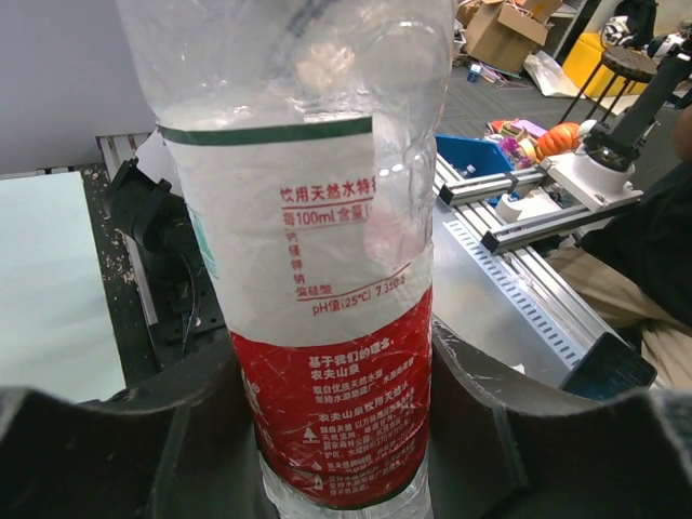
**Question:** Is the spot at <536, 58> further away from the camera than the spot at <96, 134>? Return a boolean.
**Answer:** True

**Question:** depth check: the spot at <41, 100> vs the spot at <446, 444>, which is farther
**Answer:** The spot at <41, 100>.

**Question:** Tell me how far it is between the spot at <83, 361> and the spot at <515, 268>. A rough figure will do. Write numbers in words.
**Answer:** Sixty centimetres.

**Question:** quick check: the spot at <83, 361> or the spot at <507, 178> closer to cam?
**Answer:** The spot at <83, 361>.

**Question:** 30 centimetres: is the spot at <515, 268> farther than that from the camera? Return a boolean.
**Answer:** True

